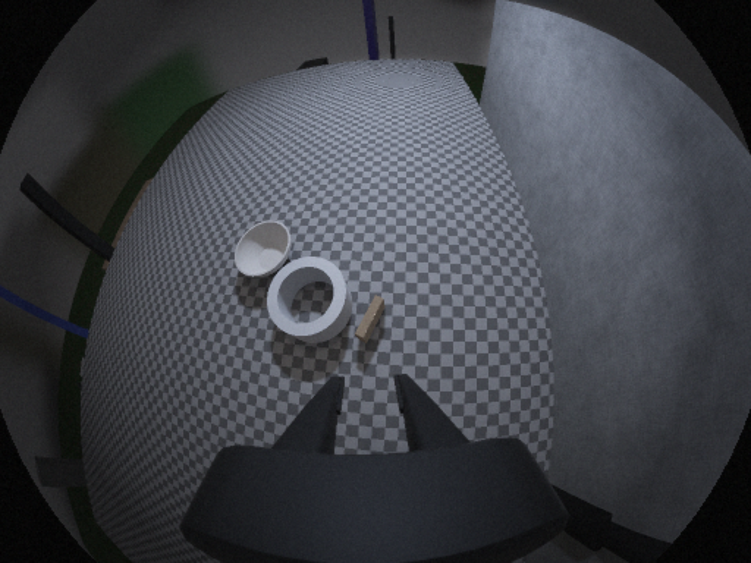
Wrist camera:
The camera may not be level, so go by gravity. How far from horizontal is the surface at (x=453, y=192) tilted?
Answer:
0 degrees
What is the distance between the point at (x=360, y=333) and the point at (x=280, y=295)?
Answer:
5 inches
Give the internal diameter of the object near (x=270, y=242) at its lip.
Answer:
4 inches
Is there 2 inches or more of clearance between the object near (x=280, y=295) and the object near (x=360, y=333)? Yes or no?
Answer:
No
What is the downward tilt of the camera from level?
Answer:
66 degrees
